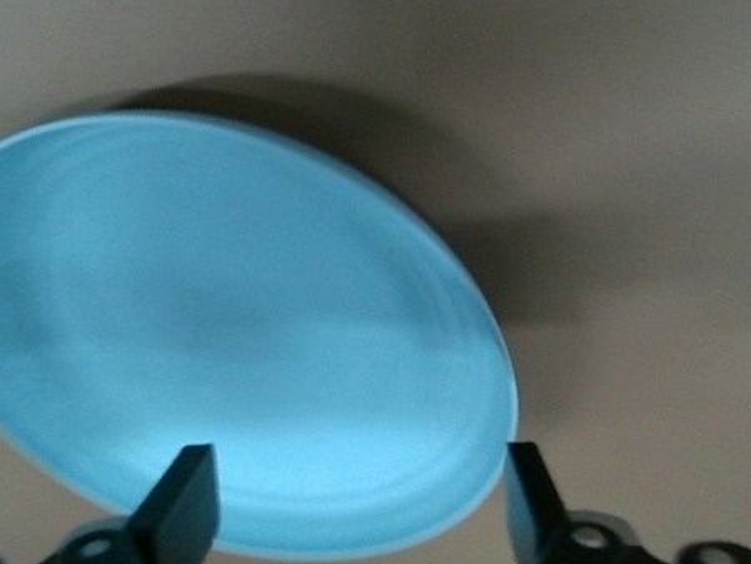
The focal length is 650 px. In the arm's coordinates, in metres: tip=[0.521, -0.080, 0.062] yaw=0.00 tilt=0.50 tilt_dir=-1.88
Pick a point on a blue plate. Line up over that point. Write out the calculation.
Blue plate: pixel (146, 284)
Spot straight below the gripper: (401, 304)
Gap right in the picture: about -0.092 m
Gap up in the picture: about -0.004 m
Picture right, in the arm's axes = (cos(yaw), sin(yaw)) = (cos(0.00), sin(0.00)) = (1.000, 0.000)
Picture up, in the arm's axes = (-sin(yaw), cos(yaw)) = (0.000, 1.000)
Move = gap right * picture right + gap up * picture up = -0.092 * (1.000, 0.000) + (-0.004) * (0.000, 1.000) = (-0.092, -0.004) m
Goal = tip + move = (0.521, -0.080) + (-0.092, -0.004) = (0.429, -0.084) m
Distance to move = sqrt((-0.092)^2 + (-0.004)^2) = 0.092 m
Lined up before moving (within 0.02 m)? 0.092 >= 0.02, so no
